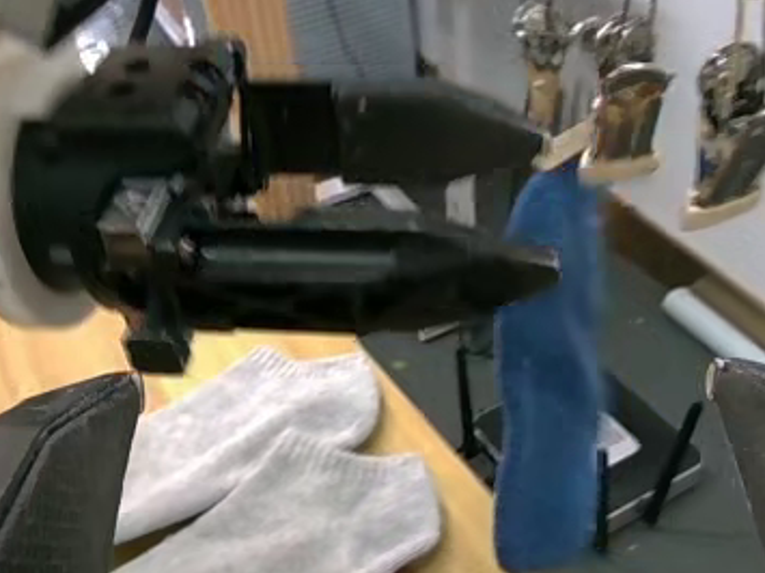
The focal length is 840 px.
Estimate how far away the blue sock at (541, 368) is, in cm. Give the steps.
Actual span ≈ 3.4 cm
Opposite edges: (498, 368), (597, 369)
Span in pixels = √((597 - 498)² + (369 - 368)²) = 99 px
Depth = focal length · actual span / span in pixels = 840 · 3.4 / 99 = 28.8 cm
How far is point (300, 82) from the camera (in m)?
0.216
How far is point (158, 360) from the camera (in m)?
0.187
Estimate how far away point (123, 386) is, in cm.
10.0
